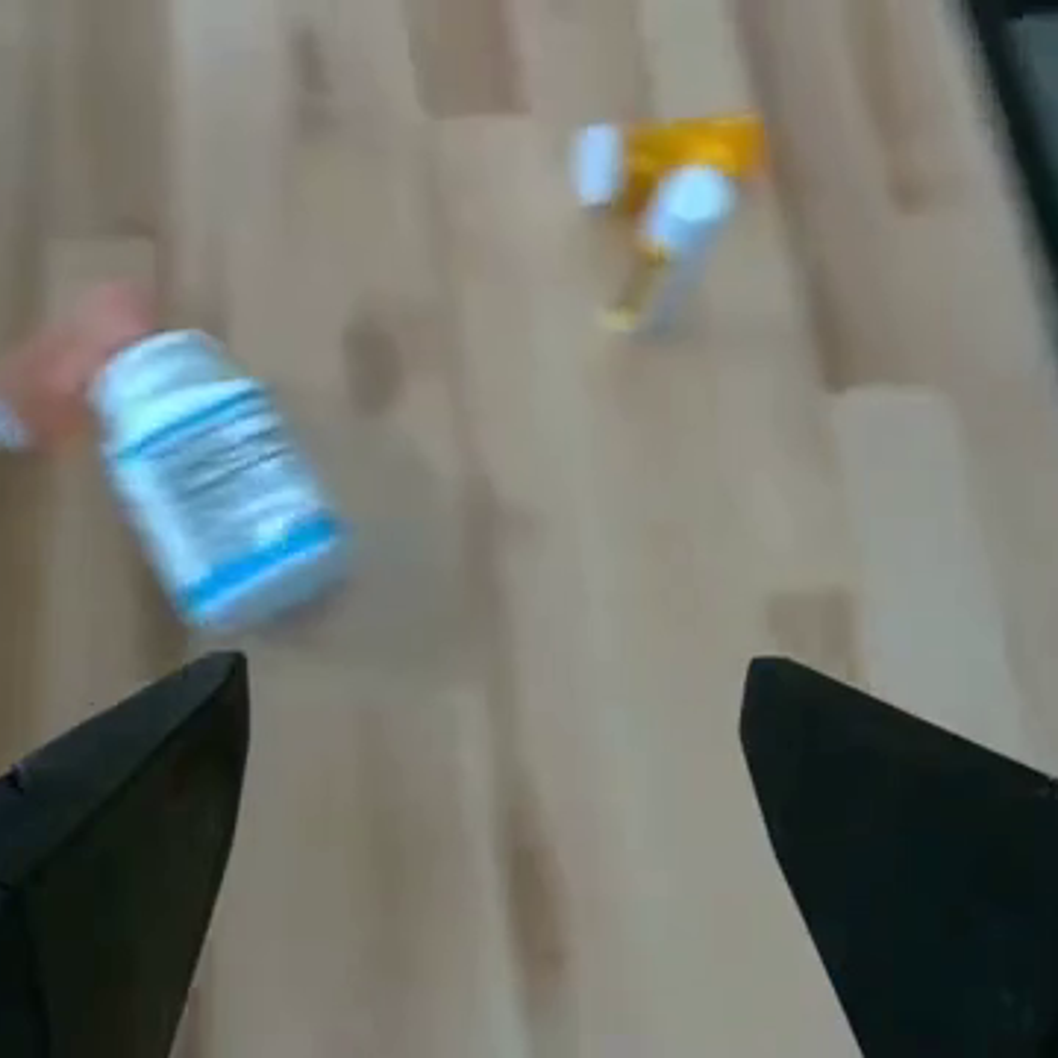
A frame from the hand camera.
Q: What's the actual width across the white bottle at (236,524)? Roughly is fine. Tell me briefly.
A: The white bottle at (236,524) is roughly 5 centimeters across.
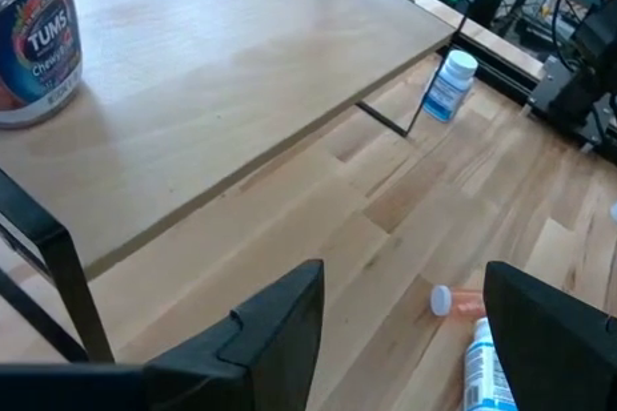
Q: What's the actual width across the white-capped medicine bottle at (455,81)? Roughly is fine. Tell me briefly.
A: The white-capped medicine bottle at (455,81) is roughly 4 centimeters across.
